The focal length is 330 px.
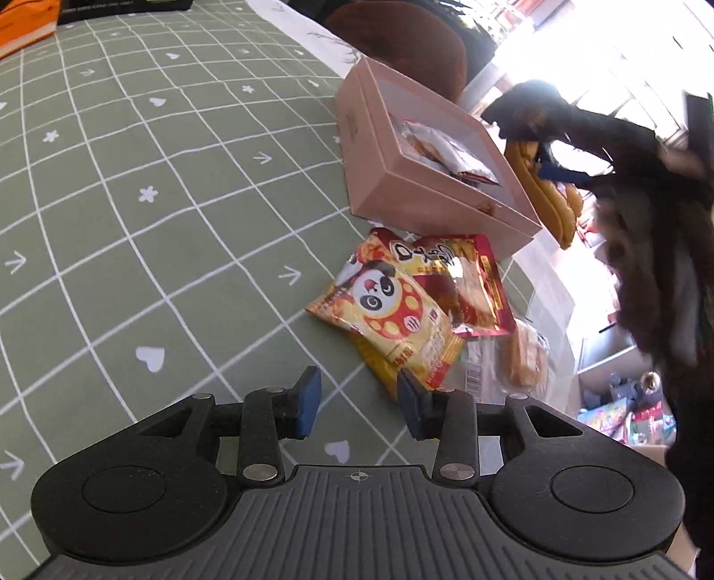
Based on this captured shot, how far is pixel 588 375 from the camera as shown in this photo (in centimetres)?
187.7

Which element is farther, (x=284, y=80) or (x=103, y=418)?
(x=284, y=80)

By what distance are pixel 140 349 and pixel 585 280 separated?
3786 mm

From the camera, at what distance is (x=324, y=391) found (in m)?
0.182

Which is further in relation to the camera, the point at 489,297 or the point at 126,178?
the point at 489,297

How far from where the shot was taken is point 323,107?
328mm

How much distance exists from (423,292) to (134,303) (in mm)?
175

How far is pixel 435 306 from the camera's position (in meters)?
0.216

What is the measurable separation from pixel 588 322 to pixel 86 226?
318.3 centimetres

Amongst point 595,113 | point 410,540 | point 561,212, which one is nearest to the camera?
point 410,540

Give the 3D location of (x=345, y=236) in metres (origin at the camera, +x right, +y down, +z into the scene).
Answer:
(-0.009, -0.044, 0.248)

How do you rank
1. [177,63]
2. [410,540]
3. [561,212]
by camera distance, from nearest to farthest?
[410,540]
[177,63]
[561,212]

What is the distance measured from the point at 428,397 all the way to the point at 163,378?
12.4cm

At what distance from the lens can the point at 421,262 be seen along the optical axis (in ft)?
0.815

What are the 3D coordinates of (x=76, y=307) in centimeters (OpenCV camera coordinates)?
(-14.5, 0.7, 12.7)

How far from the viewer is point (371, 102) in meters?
0.265

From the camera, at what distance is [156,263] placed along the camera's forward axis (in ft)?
0.535

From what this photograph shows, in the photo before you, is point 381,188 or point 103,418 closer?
point 103,418

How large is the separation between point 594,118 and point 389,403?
0.776ft

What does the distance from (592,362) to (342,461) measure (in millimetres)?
2487

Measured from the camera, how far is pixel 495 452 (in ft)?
0.714

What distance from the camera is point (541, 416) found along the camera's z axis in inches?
3.07

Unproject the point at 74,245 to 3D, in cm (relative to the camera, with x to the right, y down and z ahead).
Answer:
(-16.1, -2.8, 13.8)
